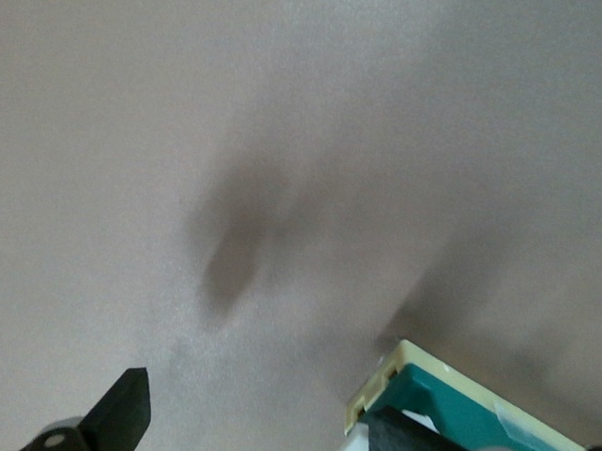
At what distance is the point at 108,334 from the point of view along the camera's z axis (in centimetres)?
18.5

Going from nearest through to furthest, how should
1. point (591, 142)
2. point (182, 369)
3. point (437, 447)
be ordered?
point (437, 447) < point (591, 142) < point (182, 369)

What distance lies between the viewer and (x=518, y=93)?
5.28 inches

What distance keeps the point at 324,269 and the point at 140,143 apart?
87 millimetres

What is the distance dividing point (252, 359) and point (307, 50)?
0.418ft

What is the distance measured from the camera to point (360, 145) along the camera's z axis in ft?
0.479

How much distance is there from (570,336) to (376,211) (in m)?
0.089

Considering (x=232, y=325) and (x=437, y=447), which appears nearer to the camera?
(x=437, y=447)

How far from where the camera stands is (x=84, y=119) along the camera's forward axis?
0.518 ft

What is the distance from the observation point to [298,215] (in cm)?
15.6

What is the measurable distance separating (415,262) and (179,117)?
0.105 m

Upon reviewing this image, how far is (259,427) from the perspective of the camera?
18.8 centimetres

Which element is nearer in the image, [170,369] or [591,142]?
[591,142]

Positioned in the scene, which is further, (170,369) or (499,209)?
(170,369)

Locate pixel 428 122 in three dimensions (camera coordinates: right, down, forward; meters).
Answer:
(0.044, -0.036, 0.141)

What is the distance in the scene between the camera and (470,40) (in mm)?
132

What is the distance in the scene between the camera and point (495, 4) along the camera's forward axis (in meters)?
0.128

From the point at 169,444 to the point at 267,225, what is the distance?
0.416 feet

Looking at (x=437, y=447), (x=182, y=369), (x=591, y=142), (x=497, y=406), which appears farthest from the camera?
(x=182, y=369)

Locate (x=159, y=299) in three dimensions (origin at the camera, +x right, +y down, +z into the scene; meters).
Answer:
(-0.062, 0.033, 0.176)

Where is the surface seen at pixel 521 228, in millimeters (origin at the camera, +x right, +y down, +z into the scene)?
(80, 1, 146)

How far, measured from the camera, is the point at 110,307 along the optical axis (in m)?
0.181

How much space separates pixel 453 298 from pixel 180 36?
0.463 feet
